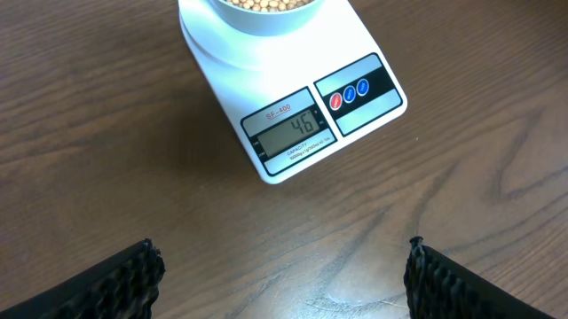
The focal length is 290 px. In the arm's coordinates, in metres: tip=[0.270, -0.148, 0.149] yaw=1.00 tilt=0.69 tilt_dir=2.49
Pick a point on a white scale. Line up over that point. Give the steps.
White scale: at (304, 83)
Where the gripper would land: (271, 240)
Error right in the picture ≈ 0.025 m
Error up in the picture ≈ 0.134 m
Picture right, in the arm's axes = (cos(yaw), sin(yaw)) = (cos(1.00), sin(1.00)) = (0.540, 0.841)
Picture up, in the arm's axes = (-sin(yaw), cos(yaw)) = (-0.841, 0.540)
Move = error right × picture right + error up × picture up = 0.025 × (0.540, 0.841) + 0.134 × (-0.841, 0.540) = (-0.099, 0.093) m
Goal = tip + move = (0.270, -0.148) + (-0.099, 0.093) = (0.171, -0.055) m
Distance to move = √((-0.099)² + 0.093²) = 0.136 m
Lined up to begin with (within 0.02 m)? 0.136 ≥ 0.02, so no
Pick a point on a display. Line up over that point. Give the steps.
Display: at (298, 128)
Where the gripper would land: (271, 240)
Error right in the picture ≈ 0.020 m
Error up in the picture ≈ 0.095 m
Picture right, in the arm's axes = (cos(yaw), sin(yaw)) = (cos(1.00), sin(1.00)) = (0.540, 0.841)
Picture up, in the arm's axes = (-sin(yaw), cos(yaw)) = (-0.841, 0.540)
Move = error right × picture right + error up × picture up = 0.020 × (0.540, 0.841) + 0.095 × (-0.841, 0.540) = (-0.069, 0.068) m
Goal = tip + move = (0.270, -0.148) + (-0.069, 0.068) = (0.201, -0.080) m
Distance to move = √((-0.069)² + 0.068²) = 0.097 m
Lined up to begin with (within 0.02 m)? 0.097 ≥ 0.02, so no
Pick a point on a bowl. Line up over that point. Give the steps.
Bowl: at (255, 22)
Where the gripper would land: (271, 240)
Error right in the picture ≈ -0.018 m
Error up in the picture ≈ 0.155 m
Picture right, in the arm's axes = (cos(yaw), sin(yaw)) = (cos(1.00), sin(1.00)) = (0.540, 0.841)
Picture up, in the arm's axes = (-sin(yaw), cos(yaw)) = (-0.841, 0.540)
Move = error right × picture right + error up × picture up = -0.018 × (0.540, 0.841) + 0.155 × (-0.841, 0.540) = (-0.140, 0.069) m
Goal = tip + move = (0.270, -0.148) + (-0.140, 0.069) = (0.130, -0.079) m
Distance to move = √((-0.140)² + 0.069²) = 0.156 m
Lined up to begin with (within 0.02 m)? 0.156 ≥ 0.02, so no
